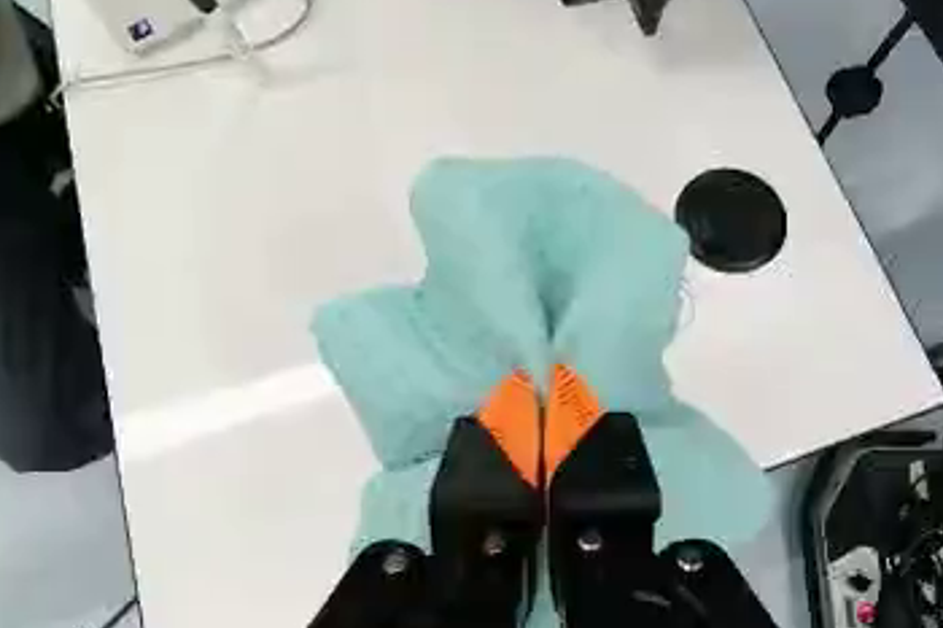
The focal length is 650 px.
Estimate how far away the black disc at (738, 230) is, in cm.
53.0
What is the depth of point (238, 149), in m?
0.54
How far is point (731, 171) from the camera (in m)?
0.53
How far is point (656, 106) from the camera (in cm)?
55.3
